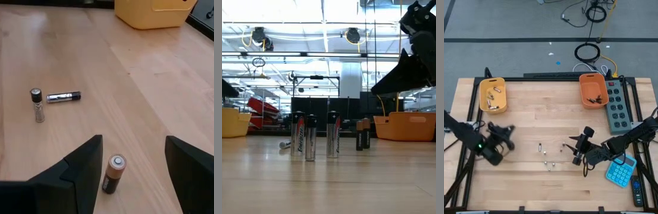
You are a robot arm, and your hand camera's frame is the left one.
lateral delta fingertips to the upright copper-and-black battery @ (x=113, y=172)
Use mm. Around 14 millimetres left.
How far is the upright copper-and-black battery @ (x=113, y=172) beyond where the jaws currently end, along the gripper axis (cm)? Something like 2.8 centimetres.
